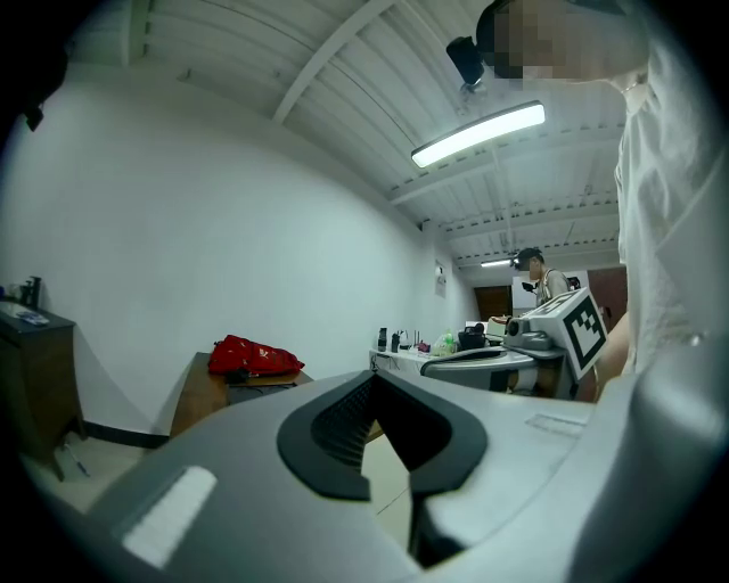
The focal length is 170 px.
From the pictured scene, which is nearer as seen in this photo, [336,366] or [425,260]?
[336,366]

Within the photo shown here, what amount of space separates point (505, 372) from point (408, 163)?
2302mm

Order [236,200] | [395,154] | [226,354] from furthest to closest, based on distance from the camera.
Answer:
[395,154] → [236,200] → [226,354]

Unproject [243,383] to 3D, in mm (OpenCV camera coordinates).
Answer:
(-541, 407, 604)

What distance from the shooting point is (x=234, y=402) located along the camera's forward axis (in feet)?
1.16

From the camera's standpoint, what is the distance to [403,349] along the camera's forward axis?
183.2cm

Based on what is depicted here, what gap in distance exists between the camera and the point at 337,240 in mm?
1588

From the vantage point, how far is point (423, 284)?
2.63 meters

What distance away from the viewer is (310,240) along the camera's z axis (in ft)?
4.53

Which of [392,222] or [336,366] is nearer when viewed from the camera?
[336,366]

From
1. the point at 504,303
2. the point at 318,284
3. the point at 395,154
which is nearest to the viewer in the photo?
the point at 318,284

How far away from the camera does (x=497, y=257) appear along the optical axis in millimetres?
3714

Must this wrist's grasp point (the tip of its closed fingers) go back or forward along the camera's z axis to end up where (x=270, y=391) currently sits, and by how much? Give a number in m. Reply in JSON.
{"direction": "forward", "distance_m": 0.372}

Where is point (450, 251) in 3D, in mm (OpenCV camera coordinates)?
(1723, -812, 3296)

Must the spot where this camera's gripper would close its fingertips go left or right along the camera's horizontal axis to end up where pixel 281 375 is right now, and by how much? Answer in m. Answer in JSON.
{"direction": "left", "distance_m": 0.458}

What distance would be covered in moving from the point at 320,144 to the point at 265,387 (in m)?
2.10

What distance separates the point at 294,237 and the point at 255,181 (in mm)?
533

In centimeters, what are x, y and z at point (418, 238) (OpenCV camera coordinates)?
(87.5, -87.9, 277.6)

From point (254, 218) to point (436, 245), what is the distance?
104.77 inches

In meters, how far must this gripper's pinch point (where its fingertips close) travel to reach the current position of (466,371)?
0.09

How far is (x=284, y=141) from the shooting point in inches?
45.87

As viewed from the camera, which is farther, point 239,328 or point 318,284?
point 318,284

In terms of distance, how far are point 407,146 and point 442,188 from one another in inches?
32.56

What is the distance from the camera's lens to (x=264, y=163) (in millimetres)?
1067

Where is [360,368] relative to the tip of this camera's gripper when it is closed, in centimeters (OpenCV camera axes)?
(-7.4, 76.2, 159.2)

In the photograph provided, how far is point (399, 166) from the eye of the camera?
71.35 inches

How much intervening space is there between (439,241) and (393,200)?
1.20m
